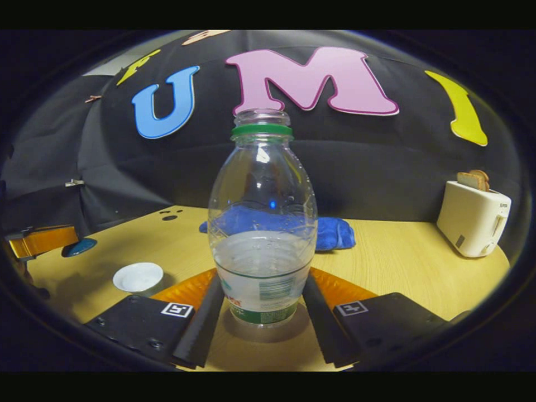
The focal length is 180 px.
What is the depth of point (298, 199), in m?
0.090
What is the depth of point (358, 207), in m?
0.415
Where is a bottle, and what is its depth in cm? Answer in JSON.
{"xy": [262, 221], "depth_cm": 8.5}
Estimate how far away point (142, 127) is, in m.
0.434
